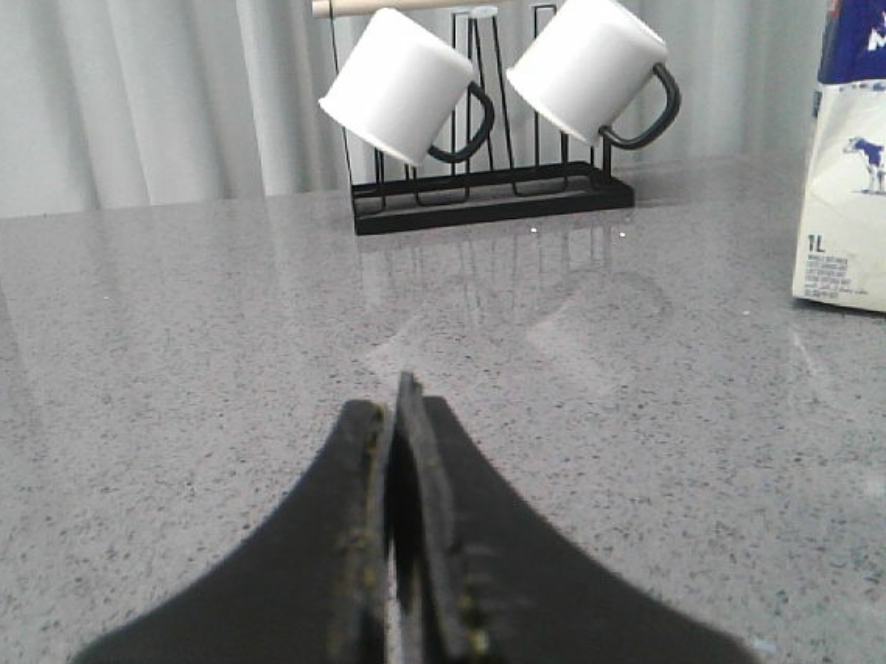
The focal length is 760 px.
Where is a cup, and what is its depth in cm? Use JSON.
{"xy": [400, 83], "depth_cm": 54.0}
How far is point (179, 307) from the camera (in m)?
0.494
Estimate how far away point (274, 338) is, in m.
0.432
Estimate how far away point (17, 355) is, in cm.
44.2
